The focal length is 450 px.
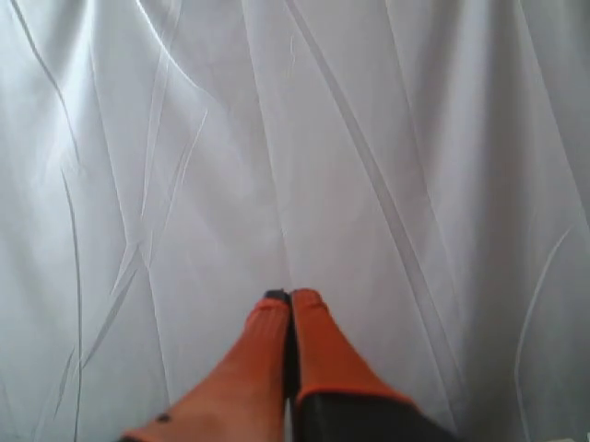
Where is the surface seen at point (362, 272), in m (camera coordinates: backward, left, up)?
(-0.763, -0.116, -0.118)

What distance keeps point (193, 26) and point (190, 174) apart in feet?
0.86

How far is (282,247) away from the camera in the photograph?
2.552 feet

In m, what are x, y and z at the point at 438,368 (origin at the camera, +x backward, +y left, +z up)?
(-0.751, -0.237, -0.274)

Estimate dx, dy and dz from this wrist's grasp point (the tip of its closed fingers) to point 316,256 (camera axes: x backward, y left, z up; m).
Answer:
(-0.651, -0.039, -0.060)

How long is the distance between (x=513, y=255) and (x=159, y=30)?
71.0 centimetres

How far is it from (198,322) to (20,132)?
1.556 ft

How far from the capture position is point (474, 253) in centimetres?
74.0

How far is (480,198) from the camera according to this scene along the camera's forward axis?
0.74 meters

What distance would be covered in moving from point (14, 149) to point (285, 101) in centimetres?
50.1

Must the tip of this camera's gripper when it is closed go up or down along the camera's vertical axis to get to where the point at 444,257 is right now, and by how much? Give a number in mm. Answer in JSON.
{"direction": "down", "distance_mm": 59}

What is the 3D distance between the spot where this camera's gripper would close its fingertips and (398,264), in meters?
0.66

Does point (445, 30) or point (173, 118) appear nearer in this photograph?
point (445, 30)

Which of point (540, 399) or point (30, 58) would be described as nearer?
point (540, 399)

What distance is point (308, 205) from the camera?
0.78 meters

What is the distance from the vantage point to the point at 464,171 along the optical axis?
73.5 centimetres

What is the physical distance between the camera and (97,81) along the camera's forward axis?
823 mm

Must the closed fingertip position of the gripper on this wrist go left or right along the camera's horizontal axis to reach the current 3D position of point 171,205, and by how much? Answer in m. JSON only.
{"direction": "left", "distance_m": 0.214}

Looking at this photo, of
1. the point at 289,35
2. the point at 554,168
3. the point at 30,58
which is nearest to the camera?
the point at 554,168

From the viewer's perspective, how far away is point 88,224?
2.671 ft

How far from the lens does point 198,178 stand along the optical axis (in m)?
0.80

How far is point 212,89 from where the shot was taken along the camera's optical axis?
0.80 m

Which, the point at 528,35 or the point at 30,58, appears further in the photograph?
the point at 30,58

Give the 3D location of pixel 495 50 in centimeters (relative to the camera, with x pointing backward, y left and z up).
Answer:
(-72.4, -31.8, 24.1)

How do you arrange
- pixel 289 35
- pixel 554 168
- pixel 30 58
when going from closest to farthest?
pixel 554 168 → pixel 289 35 → pixel 30 58

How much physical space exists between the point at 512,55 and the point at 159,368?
77.9 centimetres

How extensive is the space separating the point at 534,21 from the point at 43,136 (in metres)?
0.85
